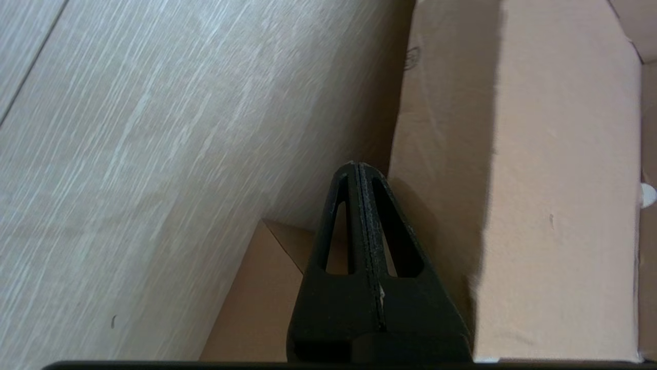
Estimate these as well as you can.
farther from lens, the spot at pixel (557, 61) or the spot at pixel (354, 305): spot at pixel (557, 61)
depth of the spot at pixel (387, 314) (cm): 7
